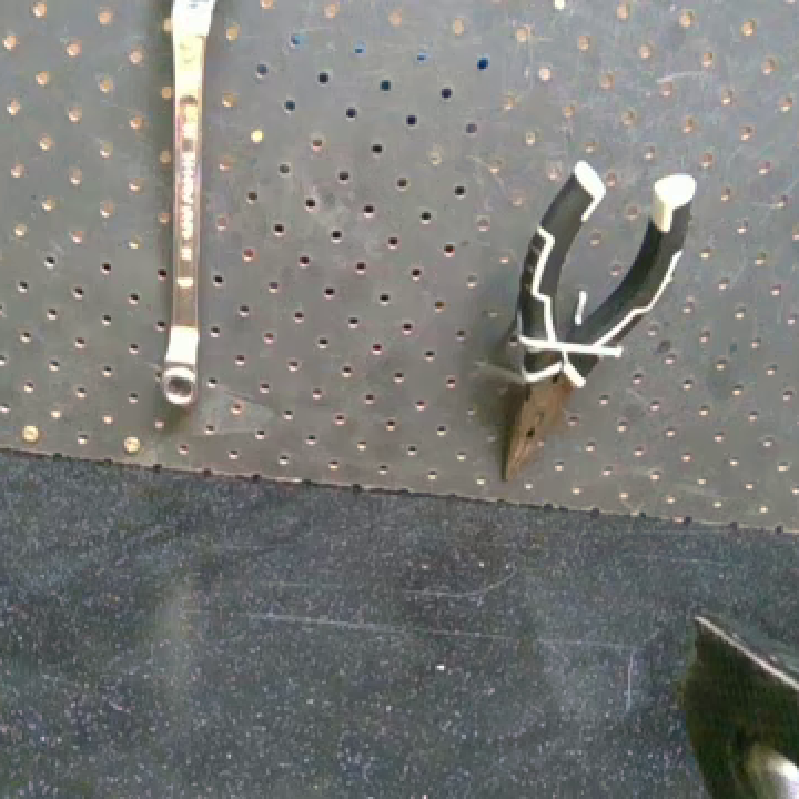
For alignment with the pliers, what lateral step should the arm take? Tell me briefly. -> Taken left-right from the claw, the pliers is located 9.3 centimeters to the right.
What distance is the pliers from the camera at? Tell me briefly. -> Along the camera's viewing axis, the pliers is 31.7 centimeters out.
